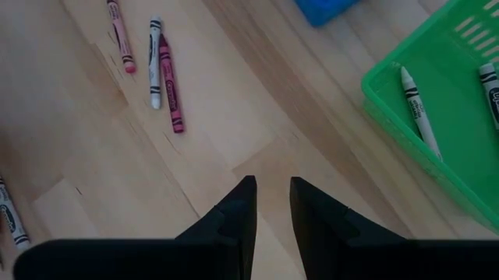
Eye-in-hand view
Give the horizontal offset in the image from the fingertips to the green basket at (461, 117). (Unit: mm) Answer in a sentence.
Answer:
The off-center distance of the green basket at (461, 117) from the gripper centerline is 153 mm right.
How far away along the pointing direction is the green basket at (461, 117) from the gripper fingertips (mm)? Answer in a sentence.
Answer:
Along where the gripper points, the separation between its tips and the green basket at (461, 117) is 95 mm.
What is the vertical displacement of the green basket at (461, 117) from the gripper axis in the gripper's frame (mm)? Answer in a sentence.
Answer:
The vertical component of the green basket at (461, 117)'s offset from the gripper axis, in the wrist image, is 5 mm up.
